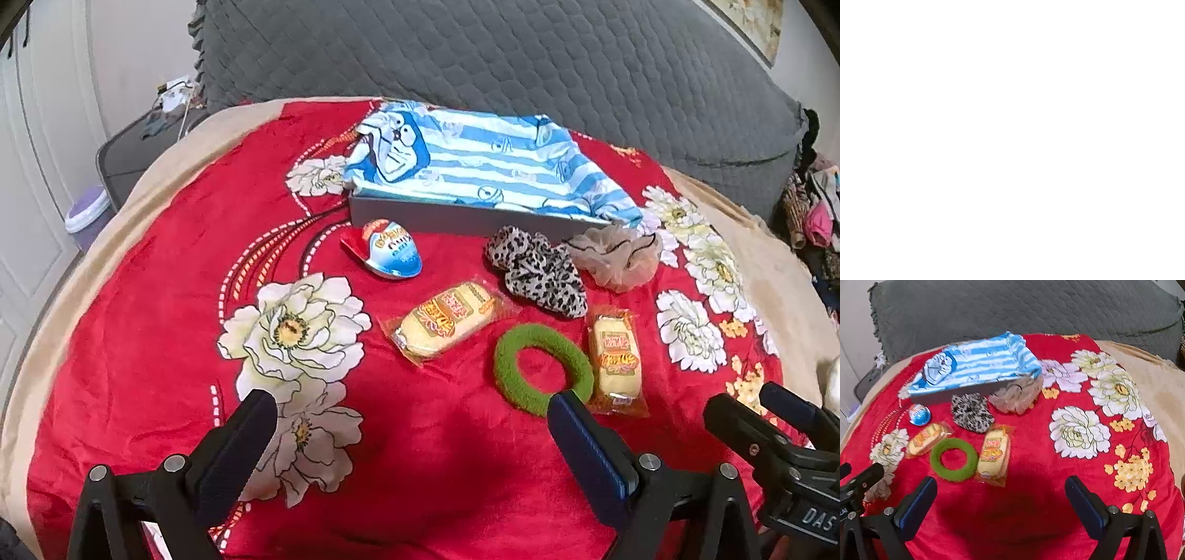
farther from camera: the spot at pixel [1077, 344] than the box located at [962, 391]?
Yes.
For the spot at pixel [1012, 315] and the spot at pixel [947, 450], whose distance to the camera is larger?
spot at pixel [1012, 315]
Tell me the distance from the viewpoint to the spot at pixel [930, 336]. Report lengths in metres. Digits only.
0.634
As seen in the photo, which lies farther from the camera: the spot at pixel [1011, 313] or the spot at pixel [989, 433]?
spot at pixel [1011, 313]
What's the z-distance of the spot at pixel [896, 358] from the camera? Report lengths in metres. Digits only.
0.675
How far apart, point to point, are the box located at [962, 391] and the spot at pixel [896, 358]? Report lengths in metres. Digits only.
0.739
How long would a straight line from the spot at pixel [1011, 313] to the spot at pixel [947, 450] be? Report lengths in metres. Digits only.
0.669
